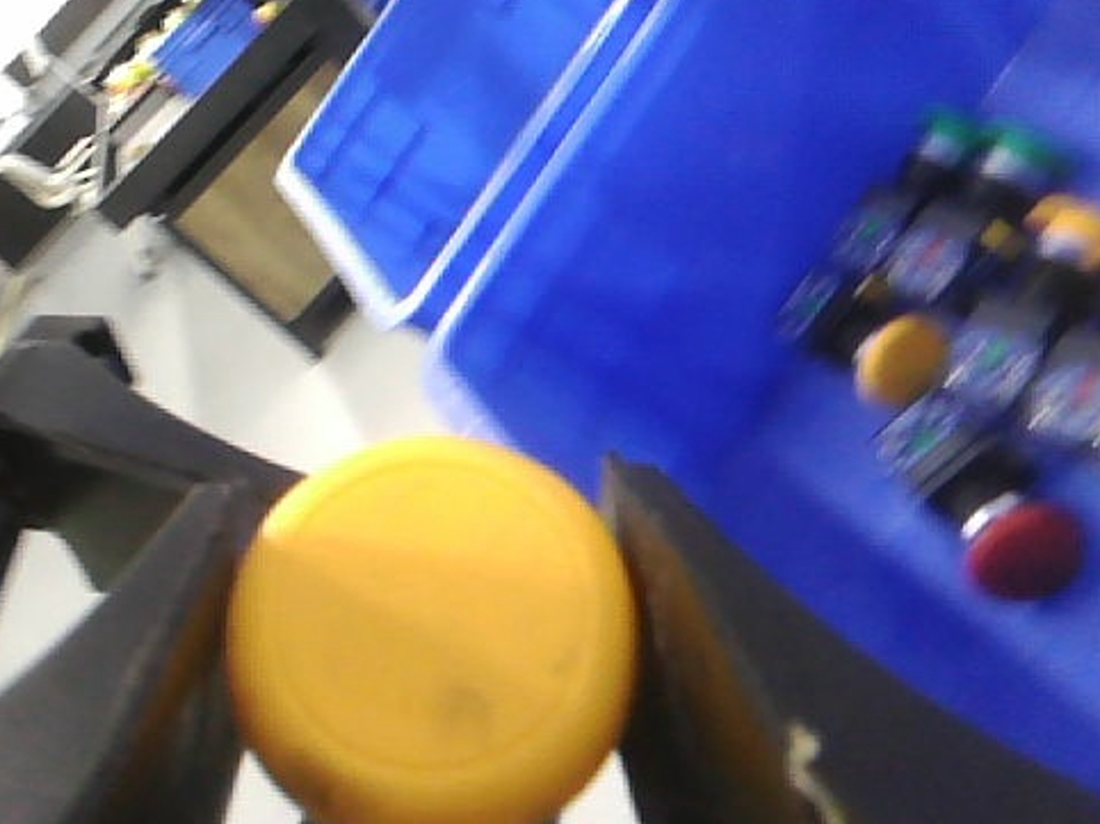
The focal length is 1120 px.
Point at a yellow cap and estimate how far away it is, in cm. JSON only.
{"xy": [430, 647], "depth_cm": 9.3}
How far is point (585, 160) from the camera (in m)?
0.489
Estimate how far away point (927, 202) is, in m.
0.492
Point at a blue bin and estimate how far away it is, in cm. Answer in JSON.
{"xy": [437, 128], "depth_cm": 93.4}
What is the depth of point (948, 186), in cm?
48.8
